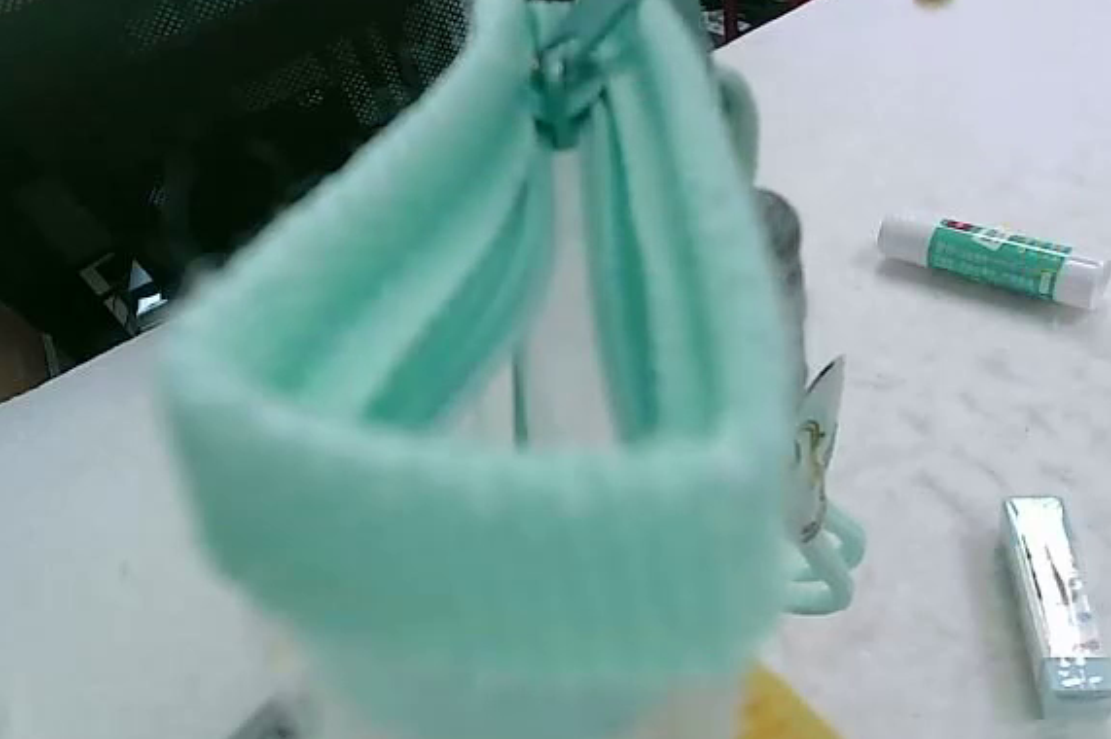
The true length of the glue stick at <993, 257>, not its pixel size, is 3in.
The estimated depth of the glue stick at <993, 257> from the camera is 12in.
